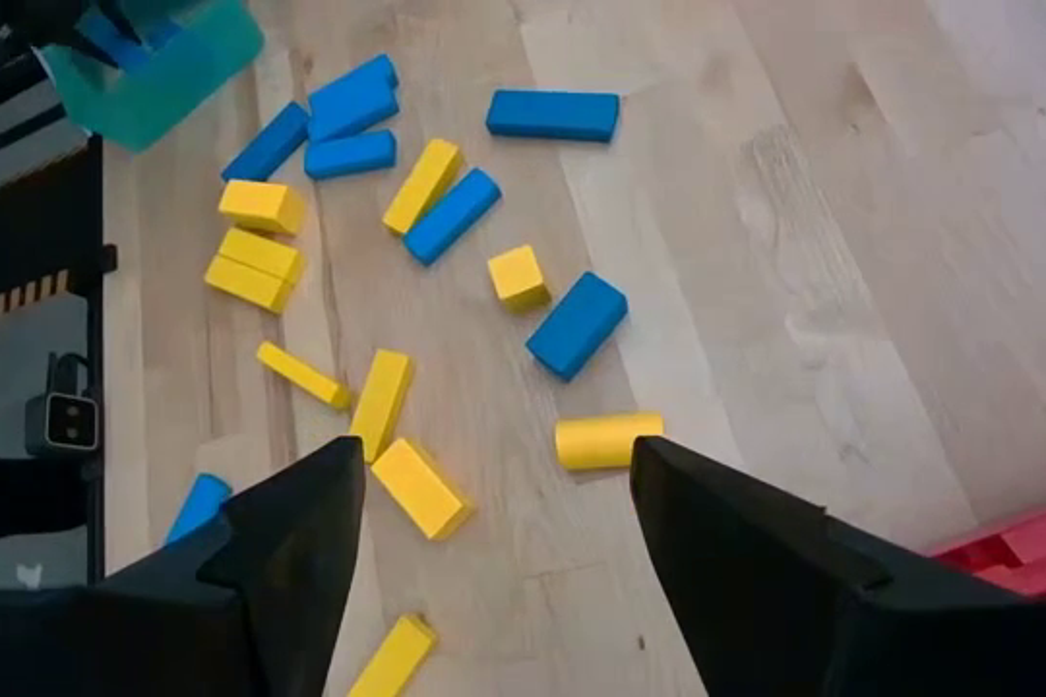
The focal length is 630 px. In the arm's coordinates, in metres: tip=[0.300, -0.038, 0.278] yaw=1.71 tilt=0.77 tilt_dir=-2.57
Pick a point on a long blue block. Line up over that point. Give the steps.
Long blue block: pixel (527, 115)
Where the gripper would land: (648, 532)
Error right in the image ≈ -0.052 m
Error up in the image ≈ 0.283 m
Image right, in the arm's axes = (cos(yaw), sin(yaw)) = (cos(1.71), sin(1.71)) = (-0.139, 0.990)
Image up, in the arm's axes = (-sin(yaw), cos(yaw)) = (-0.990, -0.139)
Move = error right × image right + error up × image up = -0.052 × (-0.139, 0.990) + 0.283 × (-0.990, -0.139) = (-0.273, -0.091) m
New position = tip + move = (0.300, -0.038) + (-0.273, -0.091) = (0.027, -0.129) m
Length of the move = √((-0.273)² + (-0.091)²) = 0.288 m
Lined up to begin with (within 0.02 m)? 0.288 ≥ 0.02, so no
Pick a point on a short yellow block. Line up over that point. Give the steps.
Short yellow block: pixel (407, 645)
Where the gripper would land: (648, 532)
Error right in the image ≈ -0.142 m
Error up in the image ≈ -0.065 m
Image right, in the arm's axes = (cos(yaw), sin(yaw)) = (cos(1.71), sin(1.71)) = (-0.139, 0.990)
Image up, in the arm's axes = (-sin(yaw), cos(yaw)) = (-0.990, -0.139)
Move = error right × image right + error up × image up = -0.142 × (-0.139, 0.990) + (-0.065) × (-0.990, -0.139) = (0.084, -0.132) m
New position = tip + move = (0.300, -0.038) + (0.084, -0.132) = (0.384, -0.170) m
Length of the move = √(0.084² + (-0.132)²) = 0.156 m
Lined up to begin with (within 0.02 m)? 0.156 ≥ 0.02, so no
